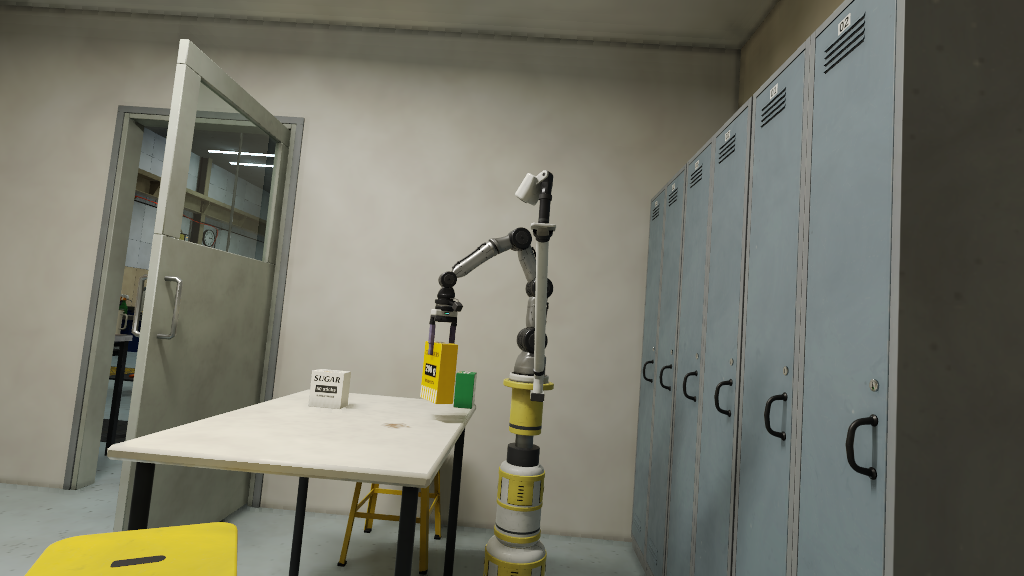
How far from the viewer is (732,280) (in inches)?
60.16

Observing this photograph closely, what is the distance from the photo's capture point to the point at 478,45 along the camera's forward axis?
2847mm

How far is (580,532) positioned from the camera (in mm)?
2621

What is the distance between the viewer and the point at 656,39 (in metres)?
2.773

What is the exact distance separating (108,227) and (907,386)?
3.565 meters

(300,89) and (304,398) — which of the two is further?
(300,89)

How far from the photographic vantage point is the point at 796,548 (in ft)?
3.536

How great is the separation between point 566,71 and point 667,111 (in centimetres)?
60.5

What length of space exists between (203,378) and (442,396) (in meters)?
1.289

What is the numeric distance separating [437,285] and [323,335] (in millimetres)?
678

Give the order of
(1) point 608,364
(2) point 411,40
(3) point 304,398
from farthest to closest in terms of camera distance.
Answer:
(2) point 411,40 > (1) point 608,364 > (3) point 304,398

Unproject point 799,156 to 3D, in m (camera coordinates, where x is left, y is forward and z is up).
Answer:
(-0.681, 1.191, 0.312)

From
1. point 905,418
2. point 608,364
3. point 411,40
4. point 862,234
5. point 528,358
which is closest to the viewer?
point 905,418

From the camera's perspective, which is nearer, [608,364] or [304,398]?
[304,398]

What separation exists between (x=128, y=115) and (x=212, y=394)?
70.11 inches

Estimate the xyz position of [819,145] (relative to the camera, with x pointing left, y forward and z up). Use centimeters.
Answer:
(-67.8, 111.0, 31.4)

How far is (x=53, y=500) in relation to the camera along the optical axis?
100.50 inches

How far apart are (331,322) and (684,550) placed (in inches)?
79.01

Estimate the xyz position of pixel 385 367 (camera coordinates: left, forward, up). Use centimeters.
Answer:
(68.3, 271.7, -43.0)

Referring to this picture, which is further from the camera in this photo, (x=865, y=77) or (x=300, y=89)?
(x=300, y=89)

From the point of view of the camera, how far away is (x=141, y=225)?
35.684 ft

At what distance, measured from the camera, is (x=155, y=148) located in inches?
437.15

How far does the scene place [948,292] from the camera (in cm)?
83.6
